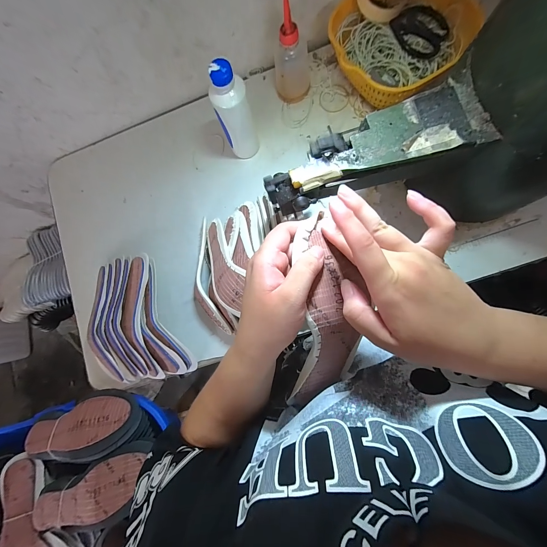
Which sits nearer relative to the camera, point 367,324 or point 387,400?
point 367,324

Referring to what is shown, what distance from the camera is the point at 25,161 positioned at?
0.534 metres

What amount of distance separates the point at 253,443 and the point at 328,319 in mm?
149

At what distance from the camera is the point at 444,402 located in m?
0.204

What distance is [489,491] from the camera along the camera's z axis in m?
0.160

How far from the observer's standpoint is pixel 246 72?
51.2cm

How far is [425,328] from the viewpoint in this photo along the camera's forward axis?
17.8cm

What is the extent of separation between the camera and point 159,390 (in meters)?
1.293

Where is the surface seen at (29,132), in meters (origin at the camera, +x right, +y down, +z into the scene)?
(-0.459, -0.265, 0.475)

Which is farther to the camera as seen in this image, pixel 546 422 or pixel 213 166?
pixel 213 166

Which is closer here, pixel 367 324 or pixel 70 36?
pixel 367 324

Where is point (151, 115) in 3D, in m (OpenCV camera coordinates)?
(-0.256, -0.333, 0.533)

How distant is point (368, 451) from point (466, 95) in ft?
1.209

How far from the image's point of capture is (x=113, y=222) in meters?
0.521

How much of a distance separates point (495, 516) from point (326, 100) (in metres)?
0.586

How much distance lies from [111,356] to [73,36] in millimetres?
495

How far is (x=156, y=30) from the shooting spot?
392 mm

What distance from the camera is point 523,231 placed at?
0.427 meters

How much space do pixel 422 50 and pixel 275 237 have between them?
0.452 m

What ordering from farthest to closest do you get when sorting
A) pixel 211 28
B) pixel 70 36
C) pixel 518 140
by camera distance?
pixel 211 28 > pixel 70 36 > pixel 518 140

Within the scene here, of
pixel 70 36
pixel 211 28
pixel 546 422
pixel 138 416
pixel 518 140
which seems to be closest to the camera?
pixel 546 422

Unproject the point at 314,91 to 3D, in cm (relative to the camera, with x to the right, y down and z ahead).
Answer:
(8.0, -35.3, 49.0)

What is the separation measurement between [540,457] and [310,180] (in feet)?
0.952
